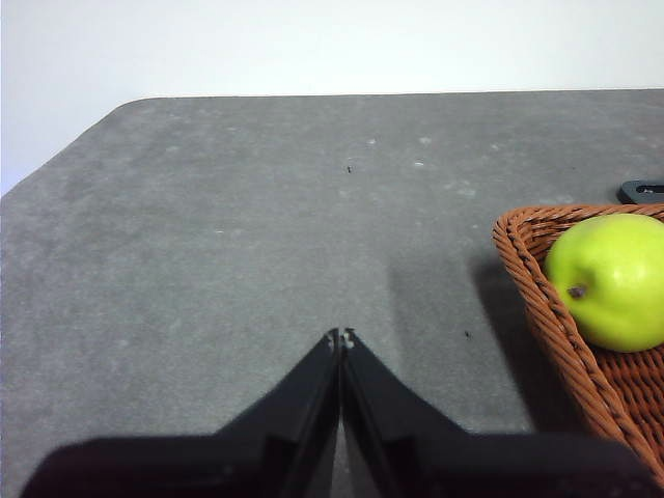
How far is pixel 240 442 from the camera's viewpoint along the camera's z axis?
56 millimetres

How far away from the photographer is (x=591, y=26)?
0.69m

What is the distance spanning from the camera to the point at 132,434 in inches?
9.59

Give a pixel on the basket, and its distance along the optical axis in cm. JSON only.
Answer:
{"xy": [559, 331], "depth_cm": 20.8}

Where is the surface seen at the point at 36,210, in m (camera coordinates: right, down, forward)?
(-0.284, -0.037, 0.444)

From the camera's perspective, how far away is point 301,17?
2.216 feet

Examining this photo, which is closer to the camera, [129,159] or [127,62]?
[129,159]

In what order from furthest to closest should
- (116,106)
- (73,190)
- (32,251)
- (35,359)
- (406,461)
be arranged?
(116,106)
(73,190)
(32,251)
(35,359)
(406,461)

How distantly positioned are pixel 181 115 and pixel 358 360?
0.64 meters

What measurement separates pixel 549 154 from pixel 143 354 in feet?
1.52

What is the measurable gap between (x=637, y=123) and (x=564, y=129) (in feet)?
0.33

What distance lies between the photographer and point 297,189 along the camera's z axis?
1.550ft

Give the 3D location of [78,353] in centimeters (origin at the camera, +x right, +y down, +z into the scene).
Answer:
(-16.1, 6.4, 29.2)

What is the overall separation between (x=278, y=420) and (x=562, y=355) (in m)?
0.16

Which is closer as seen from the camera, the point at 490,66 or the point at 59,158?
the point at 59,158

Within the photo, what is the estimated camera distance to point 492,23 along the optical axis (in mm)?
685

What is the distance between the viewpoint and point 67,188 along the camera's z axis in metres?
0.48

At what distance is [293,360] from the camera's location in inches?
11.16
